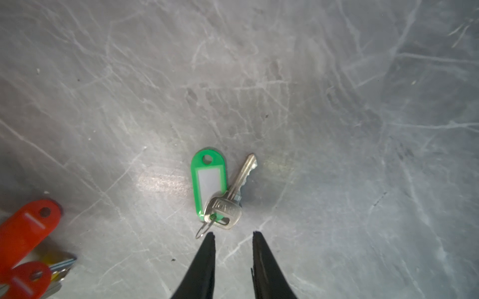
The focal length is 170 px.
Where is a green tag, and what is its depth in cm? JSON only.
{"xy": [208, 168], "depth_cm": 10.9}
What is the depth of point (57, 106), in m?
0.096
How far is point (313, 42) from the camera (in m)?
0.096
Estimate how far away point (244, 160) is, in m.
0.110
